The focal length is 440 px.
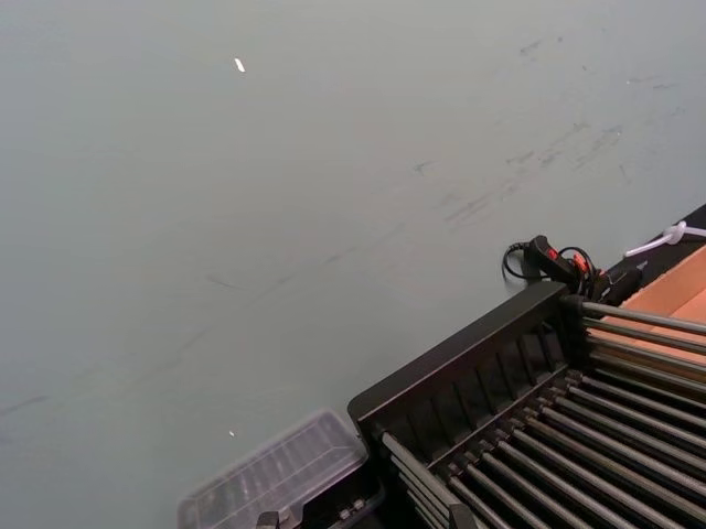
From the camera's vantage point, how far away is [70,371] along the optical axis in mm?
363

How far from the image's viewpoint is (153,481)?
1.342ft

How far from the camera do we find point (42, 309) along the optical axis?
1.122 ft

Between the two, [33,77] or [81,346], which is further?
[81,346]

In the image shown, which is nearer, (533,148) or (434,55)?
(434,55)

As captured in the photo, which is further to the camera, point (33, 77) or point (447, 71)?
point (447, 71)

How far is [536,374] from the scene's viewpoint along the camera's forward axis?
41.3cm

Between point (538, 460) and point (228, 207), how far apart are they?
32.8 cm

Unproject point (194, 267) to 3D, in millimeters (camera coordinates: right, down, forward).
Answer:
(-136, 2, 366)

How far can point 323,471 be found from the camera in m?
0.371

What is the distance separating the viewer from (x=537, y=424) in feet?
1.249

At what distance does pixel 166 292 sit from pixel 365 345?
19.3 centimetres

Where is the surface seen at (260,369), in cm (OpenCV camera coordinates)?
(-9.0, 9.9, 41.0)

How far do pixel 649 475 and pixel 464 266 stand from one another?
0.239m

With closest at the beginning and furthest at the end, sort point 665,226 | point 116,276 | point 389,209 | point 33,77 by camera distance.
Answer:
point 33,77, point 116,276, point 389,209, point 665,226

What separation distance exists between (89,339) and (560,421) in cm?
40.3

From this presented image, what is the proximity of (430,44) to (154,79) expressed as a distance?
228mm

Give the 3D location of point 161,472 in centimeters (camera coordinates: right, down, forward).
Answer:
(-18.4, 19.6, 41.0)

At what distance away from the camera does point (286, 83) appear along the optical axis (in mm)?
343

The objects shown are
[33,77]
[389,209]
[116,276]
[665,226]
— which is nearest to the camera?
[33,77]

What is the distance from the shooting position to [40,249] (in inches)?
12.95

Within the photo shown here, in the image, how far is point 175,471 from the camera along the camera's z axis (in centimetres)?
41.4

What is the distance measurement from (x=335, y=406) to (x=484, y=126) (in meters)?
0.320
